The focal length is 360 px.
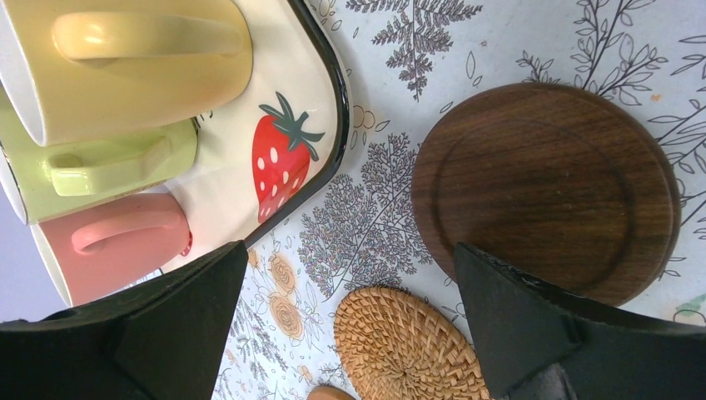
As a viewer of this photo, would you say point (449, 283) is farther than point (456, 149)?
Yes

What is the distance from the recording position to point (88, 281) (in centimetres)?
27.7

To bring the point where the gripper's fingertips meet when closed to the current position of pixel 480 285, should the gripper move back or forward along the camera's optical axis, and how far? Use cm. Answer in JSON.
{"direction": "back", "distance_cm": 3.1}

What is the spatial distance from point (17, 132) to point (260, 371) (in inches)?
10.82

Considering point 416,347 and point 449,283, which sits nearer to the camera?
point 449,283

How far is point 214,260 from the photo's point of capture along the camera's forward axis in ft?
0.382

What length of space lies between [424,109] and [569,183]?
0.203ft

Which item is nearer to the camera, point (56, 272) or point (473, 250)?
point (473, 250)

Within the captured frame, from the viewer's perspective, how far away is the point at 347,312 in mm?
219

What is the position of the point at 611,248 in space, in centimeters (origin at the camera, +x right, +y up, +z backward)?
(8.5, -1.5, -11.7)

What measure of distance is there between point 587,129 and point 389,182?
0.086 meters

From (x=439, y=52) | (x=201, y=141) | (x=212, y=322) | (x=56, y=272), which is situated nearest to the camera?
(x=212, y=322)

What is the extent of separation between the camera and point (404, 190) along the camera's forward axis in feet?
0.556

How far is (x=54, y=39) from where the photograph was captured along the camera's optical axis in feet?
0.412

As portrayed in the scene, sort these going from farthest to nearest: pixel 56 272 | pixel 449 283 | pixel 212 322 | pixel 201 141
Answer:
pixel 56 272, pixel 201 141, pixel 449 283, pixel 212 322

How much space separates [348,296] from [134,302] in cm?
14.4

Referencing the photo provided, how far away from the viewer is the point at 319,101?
0.181 m

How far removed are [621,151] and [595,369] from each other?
0.073 meters

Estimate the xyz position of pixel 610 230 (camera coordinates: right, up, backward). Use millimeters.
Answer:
(83, -9, -115)

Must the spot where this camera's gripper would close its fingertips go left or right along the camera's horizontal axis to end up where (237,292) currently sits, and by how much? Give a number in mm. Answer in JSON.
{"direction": "left", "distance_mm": 43}

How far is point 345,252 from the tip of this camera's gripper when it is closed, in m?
0.063

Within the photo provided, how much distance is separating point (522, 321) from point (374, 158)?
105mm

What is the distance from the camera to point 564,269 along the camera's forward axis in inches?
5.10

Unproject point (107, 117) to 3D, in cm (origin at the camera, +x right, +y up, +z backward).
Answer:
(-10.9, 3.8, -15.7)

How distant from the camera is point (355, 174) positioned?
18.7 centimetres

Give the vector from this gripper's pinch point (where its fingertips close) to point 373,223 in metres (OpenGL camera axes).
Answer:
(0.012, 0.008, -0.040)

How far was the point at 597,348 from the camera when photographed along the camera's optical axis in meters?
0.061
